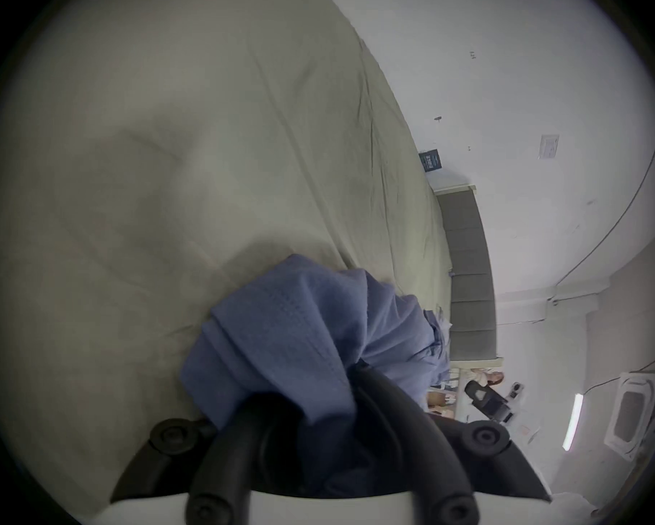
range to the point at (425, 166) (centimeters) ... 118.6
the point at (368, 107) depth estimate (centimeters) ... 23.7
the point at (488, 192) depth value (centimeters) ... 124.3
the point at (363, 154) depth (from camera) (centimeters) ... 19.3
